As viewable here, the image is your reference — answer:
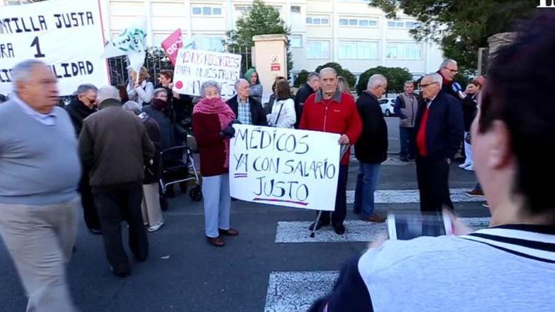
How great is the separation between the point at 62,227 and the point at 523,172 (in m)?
3.25

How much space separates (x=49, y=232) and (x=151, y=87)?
5.95 m

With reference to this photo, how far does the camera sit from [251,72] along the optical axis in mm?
9979

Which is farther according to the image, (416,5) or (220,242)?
(416,5)

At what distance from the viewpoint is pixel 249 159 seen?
5.25 metres

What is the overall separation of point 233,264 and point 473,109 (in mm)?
6077

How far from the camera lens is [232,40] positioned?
40.3 metres

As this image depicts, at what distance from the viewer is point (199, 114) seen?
4791 millimetres

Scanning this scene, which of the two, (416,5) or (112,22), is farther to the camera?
(112,22)

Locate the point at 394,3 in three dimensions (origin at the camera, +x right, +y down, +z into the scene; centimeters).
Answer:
(377, -490, 1349)

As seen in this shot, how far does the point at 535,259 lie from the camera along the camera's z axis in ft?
2.07

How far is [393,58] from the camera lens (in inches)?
1917

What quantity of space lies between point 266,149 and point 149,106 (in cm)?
241

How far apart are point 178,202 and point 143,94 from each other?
259cm

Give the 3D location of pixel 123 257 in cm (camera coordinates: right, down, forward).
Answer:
(-154, 102, 432)

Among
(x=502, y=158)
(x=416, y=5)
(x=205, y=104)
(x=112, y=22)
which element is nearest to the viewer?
(x=502, y=158)

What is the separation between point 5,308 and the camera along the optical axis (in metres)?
3.80

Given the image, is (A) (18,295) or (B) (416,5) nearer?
(A) (18,295)

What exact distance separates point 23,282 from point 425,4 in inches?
507

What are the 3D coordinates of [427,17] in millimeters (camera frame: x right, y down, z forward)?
(4860, -4496, 13588)

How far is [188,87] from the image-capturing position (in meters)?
9.06

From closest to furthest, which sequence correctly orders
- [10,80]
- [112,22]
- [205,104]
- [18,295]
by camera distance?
[18,295] < [205,104] < [10,80] < [112,22]

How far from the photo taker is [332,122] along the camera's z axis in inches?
206
